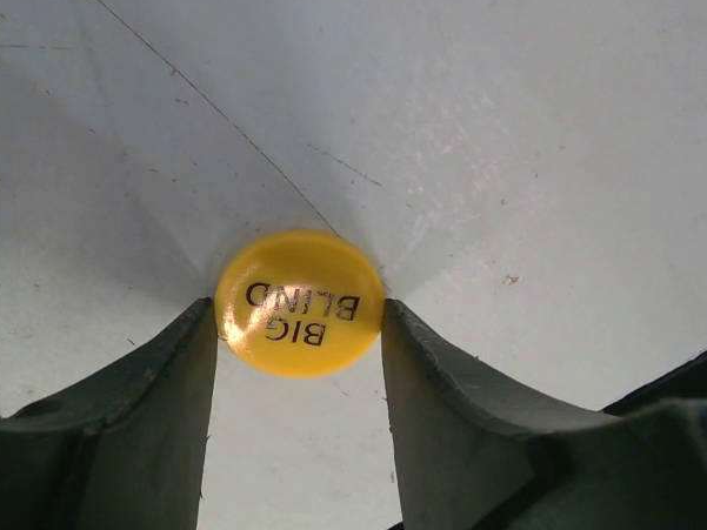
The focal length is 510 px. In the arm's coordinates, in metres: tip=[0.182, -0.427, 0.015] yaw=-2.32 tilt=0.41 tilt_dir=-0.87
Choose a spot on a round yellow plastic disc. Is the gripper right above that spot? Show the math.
Round yellow plastic disc: pixel (300, 294)
Where the gripper would land: (299, 309)
Offset right in the picture ≈ 0.000 m
Offset up in the picture ≈ 0.007 m
Picture right, in the arm's axes = (cos(yaw), sin(yaw)) = (cos(-2.32), sin(-2.32)) = (-0.681, -0.732)
Picture up, in the arm's axes = (-sin(yaw), cos(yaw)) = (0.732, -0.681)
Move = offset right · picture right + offset up · picture up = 0.000 · (-0.681, -0.732) + 0.007 · (0.732, -0.681) = (0.005, -0.005) m
Target = tip + move = (0.182, -0.427) + (0.005, -0.005) = (0.187, -0.432) m
Length of the move = √(0.005² + (-0.005)²) = 0.007 m
Lined up (within 0.02 m)? 0.007 < 0.02, so yes
